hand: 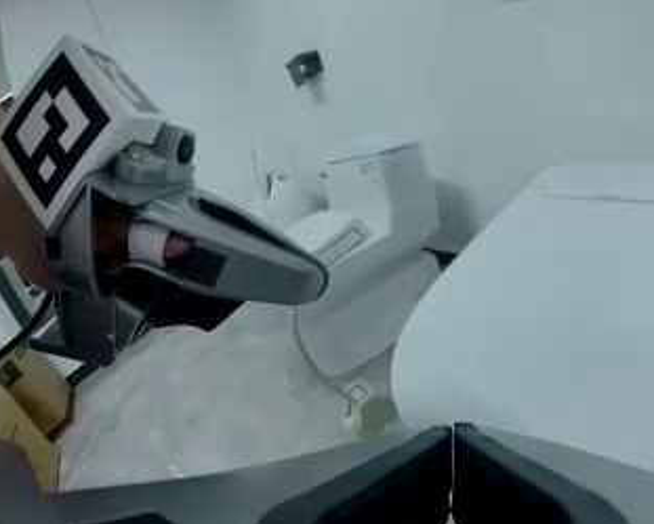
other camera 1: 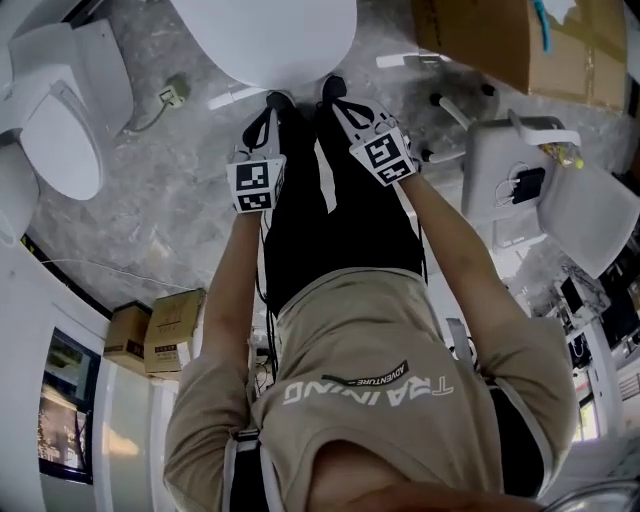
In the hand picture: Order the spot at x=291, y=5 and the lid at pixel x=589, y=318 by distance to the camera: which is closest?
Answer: lid at pixel x=589, y=318
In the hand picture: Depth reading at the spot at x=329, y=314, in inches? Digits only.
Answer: 39.6
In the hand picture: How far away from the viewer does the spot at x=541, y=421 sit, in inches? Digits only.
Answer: 7.5
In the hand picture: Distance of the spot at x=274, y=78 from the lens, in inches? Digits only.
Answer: 77.2
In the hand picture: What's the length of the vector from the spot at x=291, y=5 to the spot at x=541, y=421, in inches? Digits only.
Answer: 75.6
